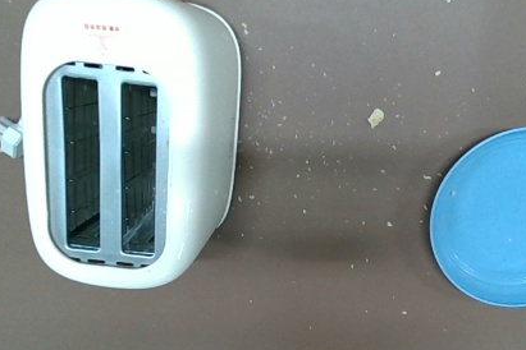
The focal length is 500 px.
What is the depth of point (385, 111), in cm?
50.4
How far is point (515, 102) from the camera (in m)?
0.502
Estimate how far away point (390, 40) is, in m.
0.484
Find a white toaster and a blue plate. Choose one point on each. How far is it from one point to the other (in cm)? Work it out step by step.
White toaster: pixel (132, 73), depth ≈ 33.9 cm
Blue plate: pixel (525, 216), depth ≈ 53.2 cm
Difference in the image plane ≈ 36.4 cm
Depth difference = 53.2 - 33.9 = 19.3 cm
Distance = √(difference in the image plane² + depth difference²) = √(36.4² + 19.3²) = 41.2 cm
